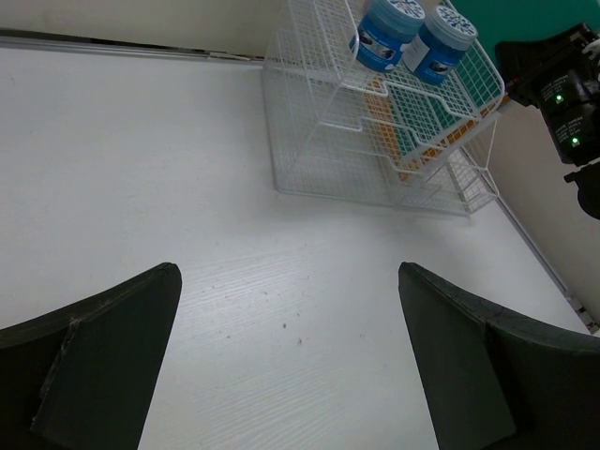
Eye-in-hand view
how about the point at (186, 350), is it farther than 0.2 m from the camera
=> Yes
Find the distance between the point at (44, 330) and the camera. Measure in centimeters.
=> Seen from the camera, the point at (44, 330) lies at a depth of 7.9 cm.
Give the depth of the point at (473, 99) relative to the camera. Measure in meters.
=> Along the camera's viewing axis, the point at (473, 99) is 0.536 m out.
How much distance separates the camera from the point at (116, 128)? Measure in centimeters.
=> From the viewpoint of this photo, the point at (116, 128) is 51.0 cm away.
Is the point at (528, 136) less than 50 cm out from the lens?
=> No
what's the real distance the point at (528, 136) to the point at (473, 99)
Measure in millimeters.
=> The segment joining the point at (528, 136) and the point at (473, 99) has a length of 312 mm.
